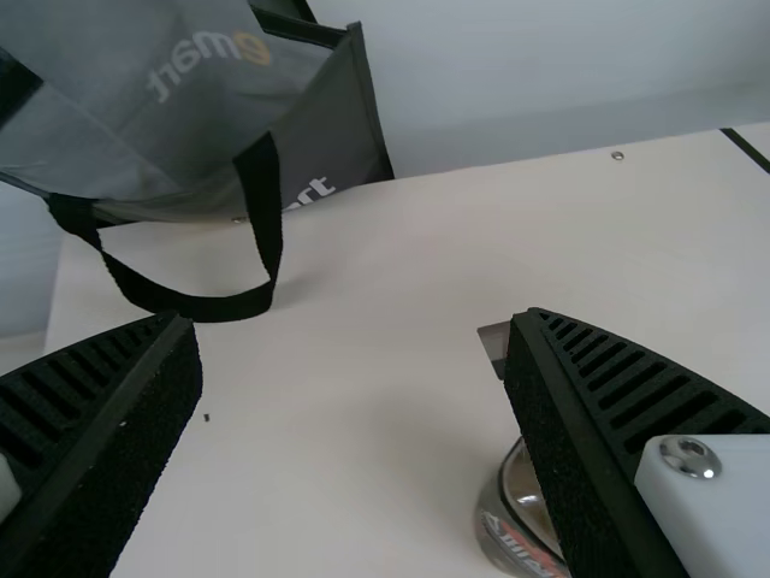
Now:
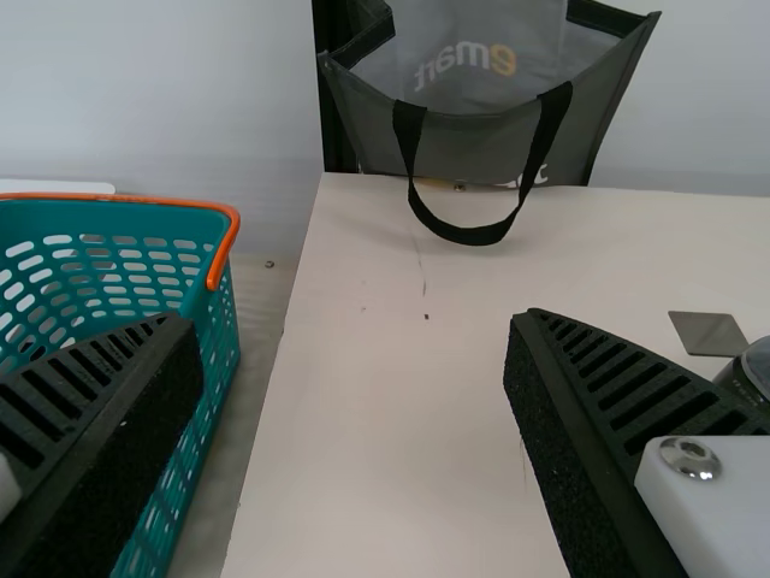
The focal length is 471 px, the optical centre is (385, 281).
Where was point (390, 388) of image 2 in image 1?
[168, 532]
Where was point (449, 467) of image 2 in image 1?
out of view
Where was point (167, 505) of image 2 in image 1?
out of view
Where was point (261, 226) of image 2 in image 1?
[51, 275]
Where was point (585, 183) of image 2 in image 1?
[387, 172]
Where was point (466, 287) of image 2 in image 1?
[253, 358]
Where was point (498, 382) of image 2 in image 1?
[297, 481]
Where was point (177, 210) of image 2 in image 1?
out of view
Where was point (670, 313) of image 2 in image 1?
[478, 330]
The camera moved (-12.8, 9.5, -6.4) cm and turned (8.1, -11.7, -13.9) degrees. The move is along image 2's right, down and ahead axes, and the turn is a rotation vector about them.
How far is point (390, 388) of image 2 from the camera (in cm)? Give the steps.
Same point in image 1: (168, 532)
Lens distortion: small
With the camera's turn undone = (168, 532) rotated by (-8.1, 11.7, 13.9) degrees = (203, 548)
Parallax in x = 203 − 390 = -187 px
Pixels from centre = 203 − 385 = -182 px
Depth = (focal length × move right − pixels from centre × move ahead) / parallax = (471 × (-12.8) − (-182) × (-6.4)) / (-187) = (-6028.8 − 1164.8) / (-187) = -7193.6 / (-187) = 38.5 cm
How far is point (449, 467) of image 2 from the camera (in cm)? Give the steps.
Same point in image 1: out of view, so can't triangulate
Estimated depth ≈ 33.7 cm
